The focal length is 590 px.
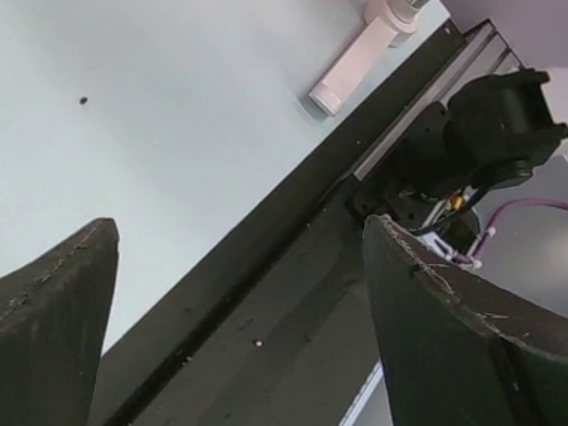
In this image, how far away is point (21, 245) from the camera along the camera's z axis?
0.360 metres

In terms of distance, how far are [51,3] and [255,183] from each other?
0.211 meters

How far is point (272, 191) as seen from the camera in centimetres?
49.0

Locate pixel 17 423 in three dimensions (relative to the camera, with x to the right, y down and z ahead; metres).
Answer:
(-0.039, 0.031, 0.085)

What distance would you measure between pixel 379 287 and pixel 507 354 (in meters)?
0.064

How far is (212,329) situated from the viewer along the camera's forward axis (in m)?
0.420

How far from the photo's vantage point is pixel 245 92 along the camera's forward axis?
1.647 feet

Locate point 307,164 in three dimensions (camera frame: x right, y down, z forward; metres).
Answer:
(0.021, -0.044, 0.524)

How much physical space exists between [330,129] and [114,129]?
213 millimetres

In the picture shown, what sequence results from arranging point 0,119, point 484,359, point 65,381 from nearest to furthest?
point 484,359 → point 65,381 → point 0,119

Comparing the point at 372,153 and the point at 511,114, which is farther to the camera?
the point at 372,153

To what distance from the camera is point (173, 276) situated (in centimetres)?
41.4

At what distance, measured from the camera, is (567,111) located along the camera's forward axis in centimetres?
45.7

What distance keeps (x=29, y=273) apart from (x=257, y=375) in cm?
34.0

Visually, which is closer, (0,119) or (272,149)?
(0,119)

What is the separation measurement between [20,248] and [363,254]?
0.929 feet

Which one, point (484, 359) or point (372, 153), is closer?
point (484, 359)

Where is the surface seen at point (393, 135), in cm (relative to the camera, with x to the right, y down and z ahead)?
(10.9, -7.8, 59.1)

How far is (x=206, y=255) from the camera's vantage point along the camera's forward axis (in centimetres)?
43.6

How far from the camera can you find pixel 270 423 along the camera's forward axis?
1.380 ft

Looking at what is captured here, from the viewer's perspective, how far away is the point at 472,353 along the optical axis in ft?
0.275

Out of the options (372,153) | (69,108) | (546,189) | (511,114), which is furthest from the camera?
(546,189)

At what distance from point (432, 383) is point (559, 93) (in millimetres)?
423
